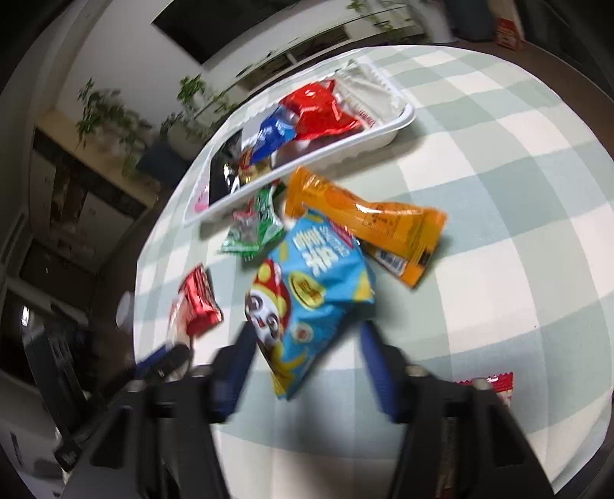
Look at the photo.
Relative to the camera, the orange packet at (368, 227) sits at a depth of 13 cm.
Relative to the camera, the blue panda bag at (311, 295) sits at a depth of 11 cm.
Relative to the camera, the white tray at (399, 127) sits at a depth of 14 cm.
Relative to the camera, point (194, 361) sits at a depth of 19 cm.
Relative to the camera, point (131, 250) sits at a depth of 244 cm.
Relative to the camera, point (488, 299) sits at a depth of 9 cm.
